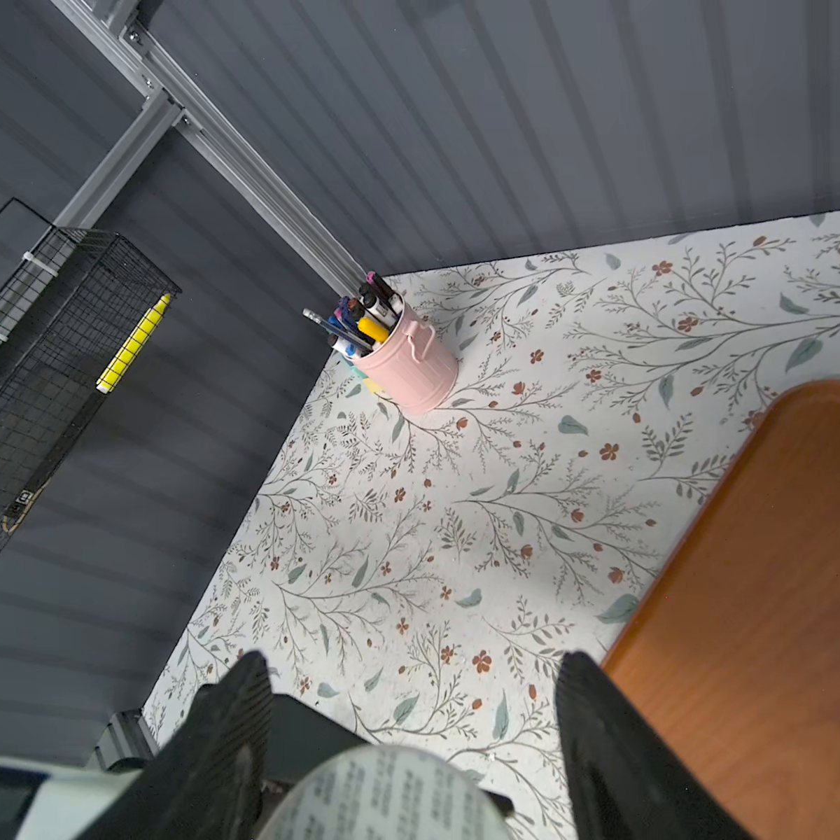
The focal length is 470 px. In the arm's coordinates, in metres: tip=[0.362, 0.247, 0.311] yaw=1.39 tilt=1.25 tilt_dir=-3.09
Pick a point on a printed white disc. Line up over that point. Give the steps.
Printed white disc: at (386, 796)
Going straight down, the gripper lands at: (704, 796)
Gap right in the image ≈ -0.009 m
Gap up in the image ≈ -0.018 m
Image right, in the arm's axes = (cos(yaw), sin(yaw)) = (cos(1.39), sin(1.39)) = (0.180, 0.984)
Image up, in the arm's axes = (-sin(yaw), cos(yaw)) = (-0.984, 0.180)
Move = gap right × image right + gap up × image up = -0.009 × (0.180, 0.984) + (-0.018) × (-0.984, 0.180) = (0.016, -0.012) m
Target = tip + move = (0.362, 0.247) + (0.016, -0.012) = (0.378, 0.235) m
Distance to move = √(0.016² + (-0.012)²) = 0.02000 m
Lined up before moving (within 0.02 m)? 0.02000 ≥ 0.02, so no
